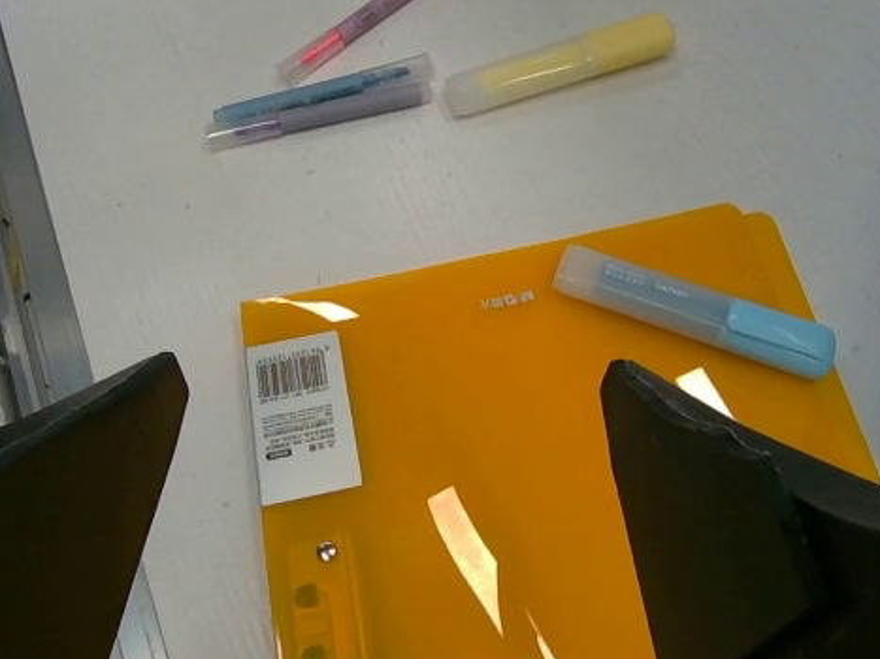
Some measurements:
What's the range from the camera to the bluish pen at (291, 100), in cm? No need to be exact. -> approximately 39 cm
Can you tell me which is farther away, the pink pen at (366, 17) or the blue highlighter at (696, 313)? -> the pink pen
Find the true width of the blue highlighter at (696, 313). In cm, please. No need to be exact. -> approximately 2 cm
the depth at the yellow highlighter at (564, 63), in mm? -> approximately 375 mm
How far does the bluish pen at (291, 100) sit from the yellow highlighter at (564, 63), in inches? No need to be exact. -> approximately 6 in
